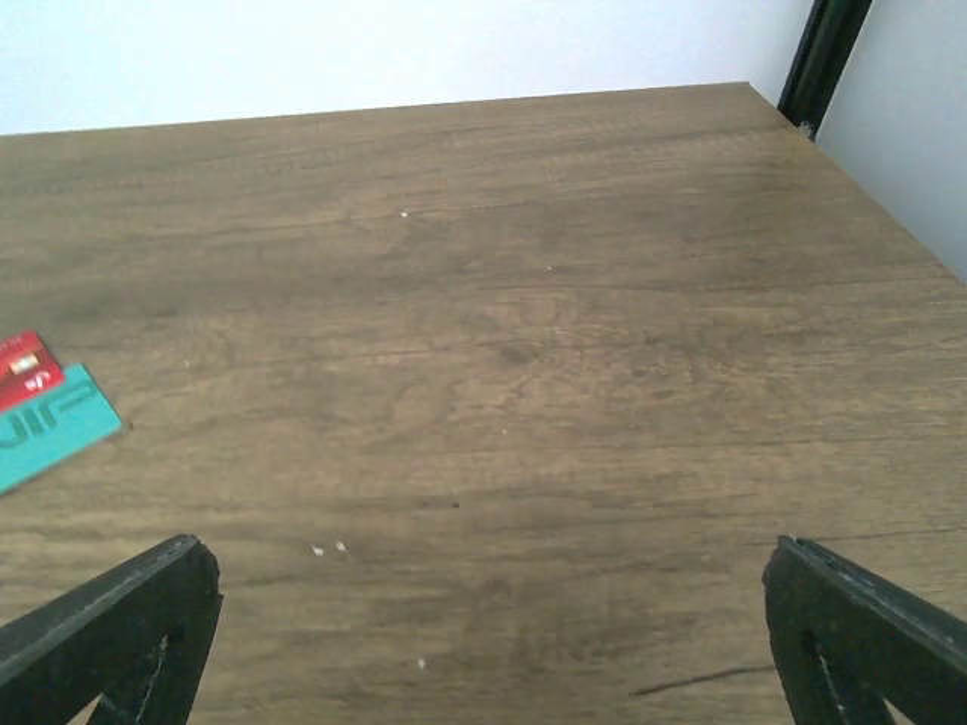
Is the tool tip left of the red VIP card? (yes/no)
no

Let me know the depth of the red VIP card.
approx. 0.284m

